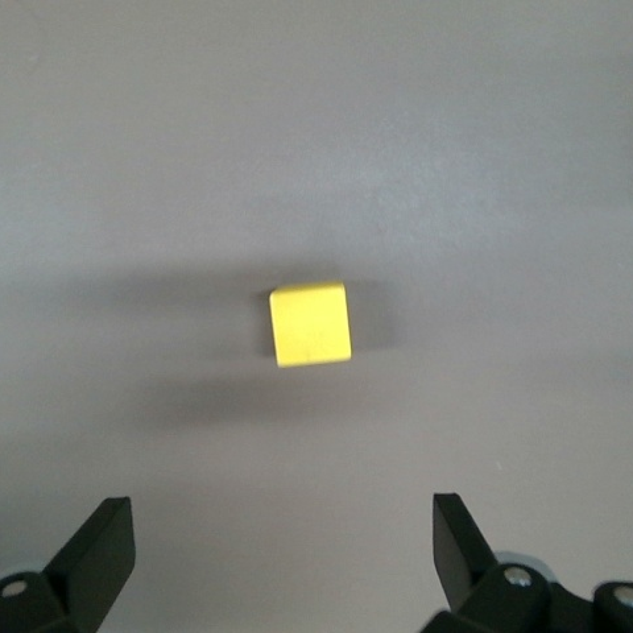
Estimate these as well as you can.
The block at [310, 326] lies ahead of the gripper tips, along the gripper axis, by 17.9 cm.
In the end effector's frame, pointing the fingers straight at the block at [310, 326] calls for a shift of 0.8 cm right and 3.4 cm up.
